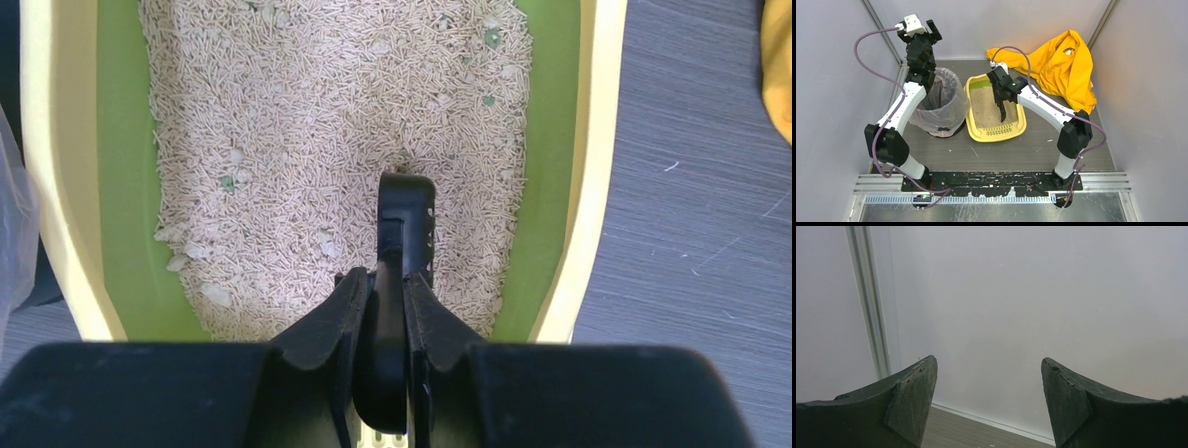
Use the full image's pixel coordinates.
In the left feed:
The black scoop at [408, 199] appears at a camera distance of 19.7 cm.
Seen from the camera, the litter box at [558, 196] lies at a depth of 22.1 cm.
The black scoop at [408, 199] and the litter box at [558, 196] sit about 8.7 cm from each other.
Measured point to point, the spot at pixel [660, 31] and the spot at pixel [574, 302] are 23.3 cm apart.
